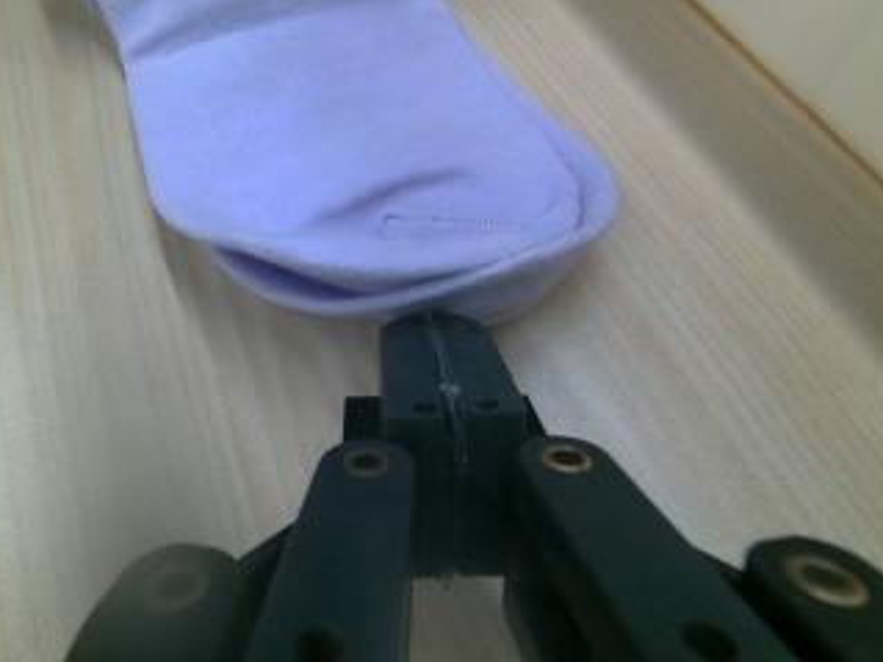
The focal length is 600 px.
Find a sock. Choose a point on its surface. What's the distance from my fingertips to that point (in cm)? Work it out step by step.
Where the fingertips would meet: pixel (422, 375), depth: about 11.2 cm
Sock: pixel (386, 192), depth: about 10.8 cm
Forward = object depth - fingertip depth = 10.8 - 11.2 = -0.4 cm
Right of the fingertips: about -0.7 cm
Down from the fingertips: about -3.3 cm
Total distance = sqrt(forward^2 + right^2 + down^2) = sqrt((-0.4)^2 + (-0.7)^2 + (-3.3)^2) = 3.4 cm
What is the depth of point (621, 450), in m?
0.108
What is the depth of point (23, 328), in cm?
12.8
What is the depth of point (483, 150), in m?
0.113
